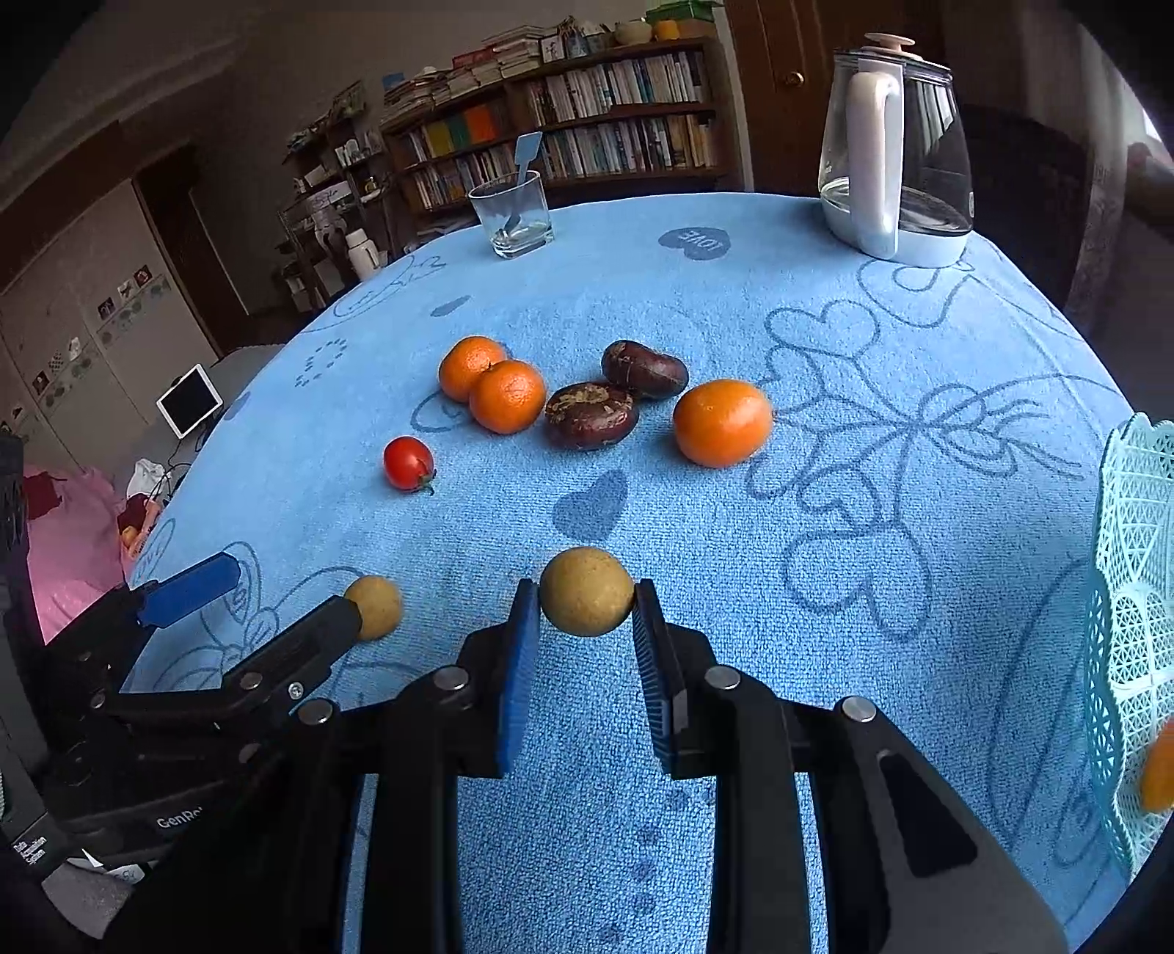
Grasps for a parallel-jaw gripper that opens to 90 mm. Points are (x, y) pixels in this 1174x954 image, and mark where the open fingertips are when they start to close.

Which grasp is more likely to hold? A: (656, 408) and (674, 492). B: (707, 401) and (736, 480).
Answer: B

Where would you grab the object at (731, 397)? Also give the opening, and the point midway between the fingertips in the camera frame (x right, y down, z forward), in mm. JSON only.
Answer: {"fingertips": [[677, 505], [757, 382]], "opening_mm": 82, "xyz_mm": [61, -19, 186]}

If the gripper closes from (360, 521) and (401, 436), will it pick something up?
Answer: No

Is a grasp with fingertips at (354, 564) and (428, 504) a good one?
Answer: No

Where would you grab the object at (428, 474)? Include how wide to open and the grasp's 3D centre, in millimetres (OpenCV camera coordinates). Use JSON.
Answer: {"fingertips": [[379, 500], [449, 445]], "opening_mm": 47, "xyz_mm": [-86, -4, 220]}

